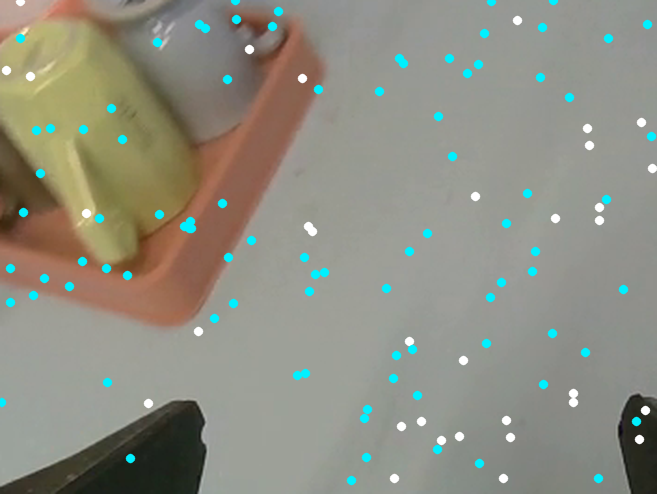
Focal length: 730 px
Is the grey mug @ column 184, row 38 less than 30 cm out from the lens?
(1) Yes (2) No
(2) No
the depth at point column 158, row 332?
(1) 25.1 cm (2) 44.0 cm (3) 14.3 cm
(2) 44.0 cm
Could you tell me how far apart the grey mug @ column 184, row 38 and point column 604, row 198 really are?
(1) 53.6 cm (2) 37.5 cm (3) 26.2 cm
(3) 26.2 cm
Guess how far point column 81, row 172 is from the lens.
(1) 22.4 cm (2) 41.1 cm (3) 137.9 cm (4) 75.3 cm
(2) 41.1 cm
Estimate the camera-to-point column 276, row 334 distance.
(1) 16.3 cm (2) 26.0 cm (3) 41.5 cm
(3) 41.5 cm
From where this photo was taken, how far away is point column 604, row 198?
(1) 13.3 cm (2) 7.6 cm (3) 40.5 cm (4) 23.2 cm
(3) 40.5 cm
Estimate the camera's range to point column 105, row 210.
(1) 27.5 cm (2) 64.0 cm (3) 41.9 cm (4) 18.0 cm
(3) 41.9 cm
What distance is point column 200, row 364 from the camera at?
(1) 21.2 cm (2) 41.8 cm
(2) 41.8 cm
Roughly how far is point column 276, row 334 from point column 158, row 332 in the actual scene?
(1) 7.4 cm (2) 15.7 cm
(1) 7.4 cm
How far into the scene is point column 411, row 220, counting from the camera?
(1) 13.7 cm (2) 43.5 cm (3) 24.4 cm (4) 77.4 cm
(2) 43.5 cm
